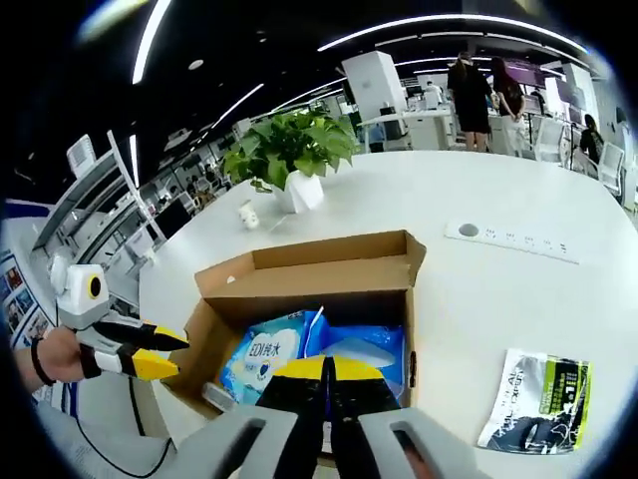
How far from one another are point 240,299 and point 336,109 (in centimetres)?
622.8

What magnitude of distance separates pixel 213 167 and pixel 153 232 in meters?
4.482

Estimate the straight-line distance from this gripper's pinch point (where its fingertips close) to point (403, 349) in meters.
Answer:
0.076

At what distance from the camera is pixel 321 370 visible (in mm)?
86

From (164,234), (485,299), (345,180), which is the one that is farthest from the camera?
(164,234)

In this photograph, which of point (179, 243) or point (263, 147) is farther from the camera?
point (179, 243)

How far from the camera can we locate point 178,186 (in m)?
4.665

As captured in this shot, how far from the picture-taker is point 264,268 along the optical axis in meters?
0.401

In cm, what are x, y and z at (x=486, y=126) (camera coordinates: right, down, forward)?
(185.0, -150.1, 155.5)

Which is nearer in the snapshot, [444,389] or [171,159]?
[444,389]

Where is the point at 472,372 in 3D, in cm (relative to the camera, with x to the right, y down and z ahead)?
(15.6, 12.6, 16.1)

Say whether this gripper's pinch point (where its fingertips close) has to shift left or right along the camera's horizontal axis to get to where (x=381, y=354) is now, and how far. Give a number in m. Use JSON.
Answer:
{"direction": "right", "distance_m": 0.037}

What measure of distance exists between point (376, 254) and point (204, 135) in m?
6.569

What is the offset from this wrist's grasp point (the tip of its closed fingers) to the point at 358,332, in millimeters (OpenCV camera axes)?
(19, 19, 64)

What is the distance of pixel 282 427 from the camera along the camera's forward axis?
0.149 ft

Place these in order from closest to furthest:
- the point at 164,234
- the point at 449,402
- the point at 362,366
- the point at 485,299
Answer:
the point at 362,366 < the point at 449,402 < the point at 485,299 < the point at 164,234

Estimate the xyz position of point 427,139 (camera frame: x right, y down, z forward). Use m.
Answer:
(1.409, -1.643, 2.399)

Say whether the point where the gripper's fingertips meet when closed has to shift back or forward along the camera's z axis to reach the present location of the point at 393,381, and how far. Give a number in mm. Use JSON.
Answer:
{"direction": "forward", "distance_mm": 21}

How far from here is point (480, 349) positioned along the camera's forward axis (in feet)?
0.574

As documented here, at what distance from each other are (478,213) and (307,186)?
0.454m

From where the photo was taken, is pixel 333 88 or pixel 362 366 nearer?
pixel 362 366

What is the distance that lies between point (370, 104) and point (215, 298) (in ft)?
18.496

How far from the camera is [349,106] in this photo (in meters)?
4.656

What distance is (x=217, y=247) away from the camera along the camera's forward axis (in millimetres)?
651

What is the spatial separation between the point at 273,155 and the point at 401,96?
18.039 feet

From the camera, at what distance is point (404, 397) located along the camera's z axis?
13.0 centimetres

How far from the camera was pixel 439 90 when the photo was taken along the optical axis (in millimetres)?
3529
